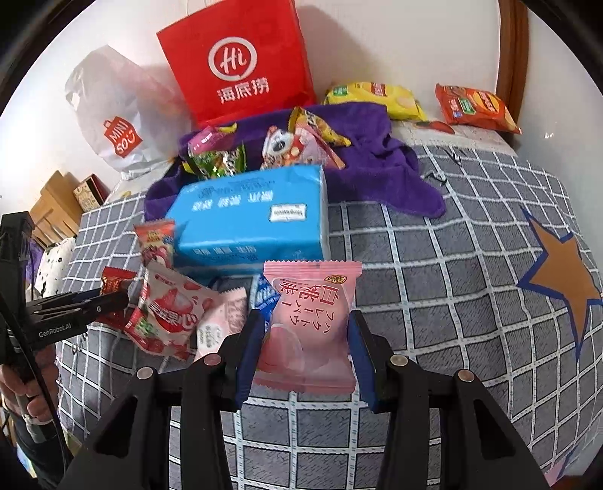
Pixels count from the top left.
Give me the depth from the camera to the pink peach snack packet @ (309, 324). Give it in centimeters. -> Close to 10.5 centimeters.
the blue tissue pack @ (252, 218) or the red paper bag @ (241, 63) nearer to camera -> The blue tissue pack is nearer the lens.
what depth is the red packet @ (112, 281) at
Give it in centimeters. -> Maybe 17.9 centimeters.
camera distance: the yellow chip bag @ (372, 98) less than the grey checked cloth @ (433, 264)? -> nope
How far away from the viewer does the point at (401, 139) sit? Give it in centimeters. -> It's about 30.7 centimeters away.
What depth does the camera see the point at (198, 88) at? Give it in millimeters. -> Maybe 320 millimeters.
